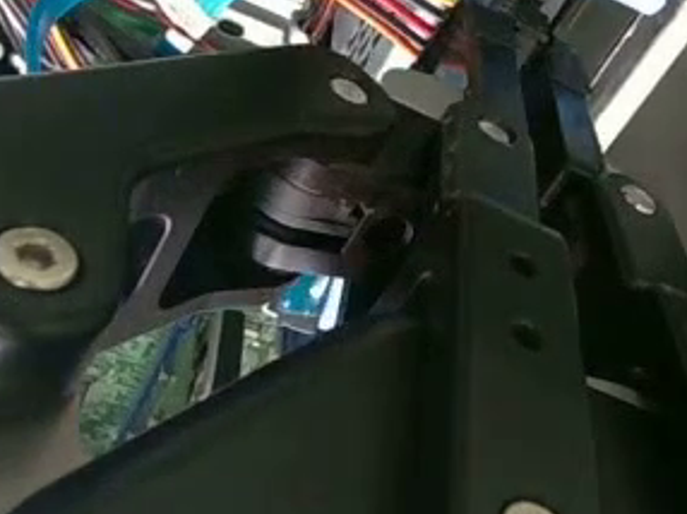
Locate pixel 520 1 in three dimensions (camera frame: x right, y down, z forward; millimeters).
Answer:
(30, -43, 155)

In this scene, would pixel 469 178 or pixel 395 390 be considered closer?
pixel 395 390

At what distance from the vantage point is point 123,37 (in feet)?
0.873

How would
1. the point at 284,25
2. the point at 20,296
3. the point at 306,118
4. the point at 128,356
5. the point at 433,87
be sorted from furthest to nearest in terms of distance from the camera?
the point at 128,356 → the point at 284,25 → the point at 433,87 → the point at 306,118 → the point at 20,296

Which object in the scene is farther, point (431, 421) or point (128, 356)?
point (128, 356)

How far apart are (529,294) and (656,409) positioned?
1.9 centimetres

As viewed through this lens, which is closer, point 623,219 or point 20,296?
point 20,296

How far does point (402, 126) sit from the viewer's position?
4.45 inches

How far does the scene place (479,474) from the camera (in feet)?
0.222

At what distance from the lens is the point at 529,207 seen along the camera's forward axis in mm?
106

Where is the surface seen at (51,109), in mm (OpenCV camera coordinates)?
(-26, -13, 86)

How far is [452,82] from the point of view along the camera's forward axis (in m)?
0.131

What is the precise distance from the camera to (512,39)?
140 mm

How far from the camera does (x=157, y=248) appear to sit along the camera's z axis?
0.096 metres

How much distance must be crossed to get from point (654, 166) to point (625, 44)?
104 millimetres

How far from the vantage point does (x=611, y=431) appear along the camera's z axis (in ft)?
0.291

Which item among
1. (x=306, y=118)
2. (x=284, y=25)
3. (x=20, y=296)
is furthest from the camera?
(x=284, y=25)

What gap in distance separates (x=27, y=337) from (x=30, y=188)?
1.5 cm

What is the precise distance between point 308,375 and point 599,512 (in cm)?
2.5

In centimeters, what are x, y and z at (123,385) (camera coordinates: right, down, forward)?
(-9.3, 5.4, 43.0)

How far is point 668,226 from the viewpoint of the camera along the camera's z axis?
0.397ft

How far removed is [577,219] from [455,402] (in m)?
0.057
